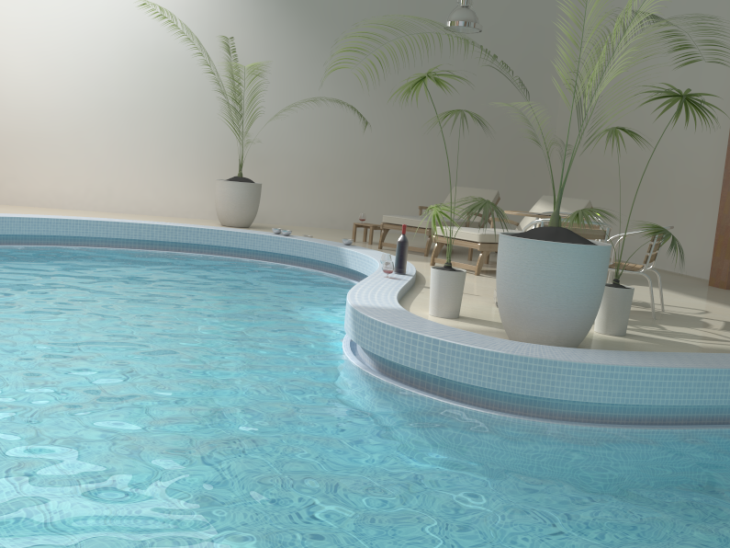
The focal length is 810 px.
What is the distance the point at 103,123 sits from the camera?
1188 cm

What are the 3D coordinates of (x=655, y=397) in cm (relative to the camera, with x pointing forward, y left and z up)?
(422, -150, -64)

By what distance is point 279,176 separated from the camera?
12.7 meters

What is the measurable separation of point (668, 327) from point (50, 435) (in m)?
4.44

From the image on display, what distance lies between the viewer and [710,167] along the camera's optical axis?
9982 millimetres

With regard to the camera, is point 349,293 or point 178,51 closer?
point 349,293

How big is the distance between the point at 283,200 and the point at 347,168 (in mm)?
1150

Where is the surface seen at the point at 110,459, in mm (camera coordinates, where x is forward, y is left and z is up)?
(3171, 983, -715)

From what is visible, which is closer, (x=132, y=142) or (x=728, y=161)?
(x=728, y=161)

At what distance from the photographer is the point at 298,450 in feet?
11.3

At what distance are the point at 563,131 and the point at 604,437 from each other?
33.6 ft

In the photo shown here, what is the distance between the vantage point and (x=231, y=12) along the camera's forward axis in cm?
1212

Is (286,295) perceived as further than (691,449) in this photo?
Yes

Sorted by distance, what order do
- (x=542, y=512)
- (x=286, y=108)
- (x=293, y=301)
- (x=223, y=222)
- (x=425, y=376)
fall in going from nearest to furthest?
1. (x=542, y=512)
2. (x=425, y=376)
3. (x=293, y=301)
4. (x=223, y=222)
5. (x=286, y=108)

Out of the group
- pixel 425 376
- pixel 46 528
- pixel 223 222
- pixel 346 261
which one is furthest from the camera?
pixel 223 222

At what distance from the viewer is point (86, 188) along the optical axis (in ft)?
39.2

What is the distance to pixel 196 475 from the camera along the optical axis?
121 inches

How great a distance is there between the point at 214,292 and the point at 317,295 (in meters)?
0.98

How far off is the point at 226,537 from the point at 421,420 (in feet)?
5.27

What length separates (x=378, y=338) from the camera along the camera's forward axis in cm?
479

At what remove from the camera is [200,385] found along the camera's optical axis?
4.30 metres

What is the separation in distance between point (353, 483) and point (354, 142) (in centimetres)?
1016

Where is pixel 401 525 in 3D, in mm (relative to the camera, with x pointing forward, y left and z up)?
(2813, -126, -862)
